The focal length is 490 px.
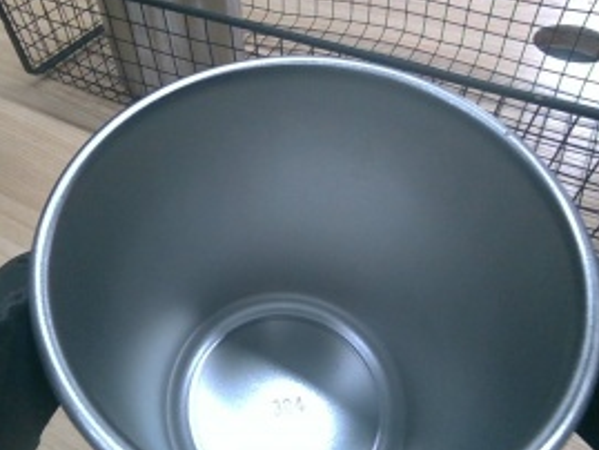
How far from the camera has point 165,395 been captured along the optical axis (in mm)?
97

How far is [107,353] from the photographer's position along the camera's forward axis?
3.14 inches

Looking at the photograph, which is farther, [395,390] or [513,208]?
[395,390]

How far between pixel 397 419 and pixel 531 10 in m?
0.38

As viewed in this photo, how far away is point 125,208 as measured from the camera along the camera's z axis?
84 millimetres

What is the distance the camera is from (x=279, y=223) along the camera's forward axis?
0.11 metres

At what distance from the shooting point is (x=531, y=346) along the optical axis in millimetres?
79

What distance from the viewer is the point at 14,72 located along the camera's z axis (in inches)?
13.37

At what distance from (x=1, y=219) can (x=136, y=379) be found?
0.680 feet

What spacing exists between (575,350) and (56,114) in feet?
1.05

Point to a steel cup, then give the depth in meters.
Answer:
(317,292), 0.120 meters

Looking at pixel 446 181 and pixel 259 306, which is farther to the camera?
pixel 259 306

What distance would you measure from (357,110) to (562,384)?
0.183ft

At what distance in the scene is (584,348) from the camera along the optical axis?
0.07 m

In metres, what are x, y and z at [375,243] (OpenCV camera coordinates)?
(0.016, 0.004, 0.105)

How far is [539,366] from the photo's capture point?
75 millimetres

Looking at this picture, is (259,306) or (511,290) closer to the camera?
(511,290)

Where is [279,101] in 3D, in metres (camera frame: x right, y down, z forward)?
(-0.004, -0.023, 0.092)
